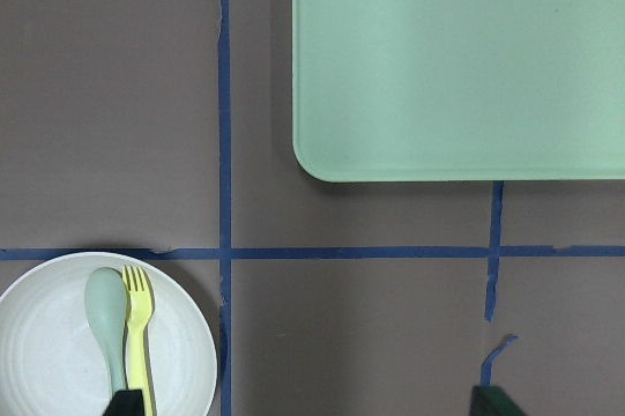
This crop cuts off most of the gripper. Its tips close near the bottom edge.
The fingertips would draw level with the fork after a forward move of 29.6 cm.
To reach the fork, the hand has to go left.
